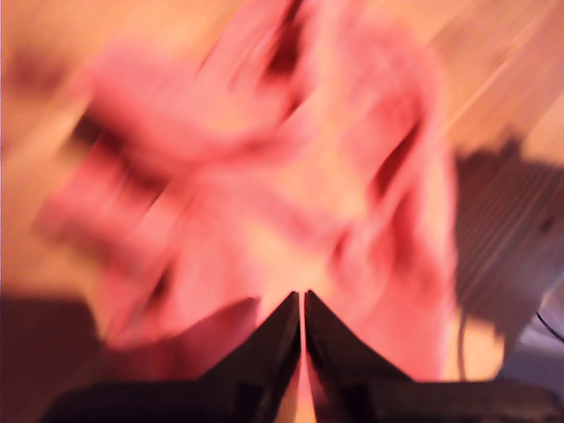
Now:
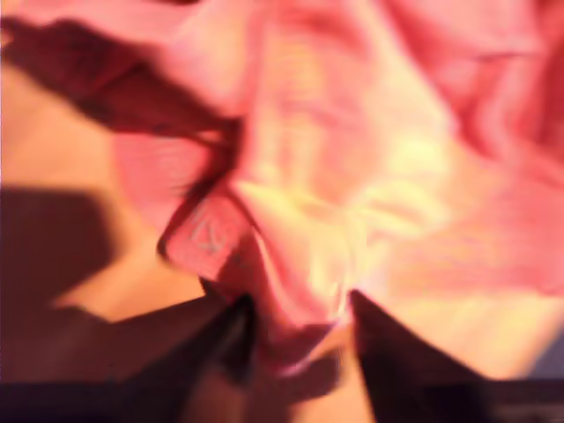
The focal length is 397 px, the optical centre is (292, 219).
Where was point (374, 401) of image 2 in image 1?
on the gripper
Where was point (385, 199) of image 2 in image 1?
hidden
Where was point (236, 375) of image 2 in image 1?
on the gripper
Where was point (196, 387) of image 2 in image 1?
on the gripper
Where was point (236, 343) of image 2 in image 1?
on the gripper
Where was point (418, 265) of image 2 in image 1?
hidden
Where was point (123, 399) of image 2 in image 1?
on the gripper
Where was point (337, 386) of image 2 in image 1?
out of view
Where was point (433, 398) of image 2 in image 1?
on the gripper
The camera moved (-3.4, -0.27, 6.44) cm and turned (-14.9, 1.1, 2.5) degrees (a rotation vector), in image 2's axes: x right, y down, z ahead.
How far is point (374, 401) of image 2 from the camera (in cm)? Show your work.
Match in image 1: it moves with the camera, so can't triangulate
Estimated depth: about 10.8 cm
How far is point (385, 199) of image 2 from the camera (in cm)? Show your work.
Match in image 1: hidden, so can't triangulate
Estimated depth: about 13.9 cm
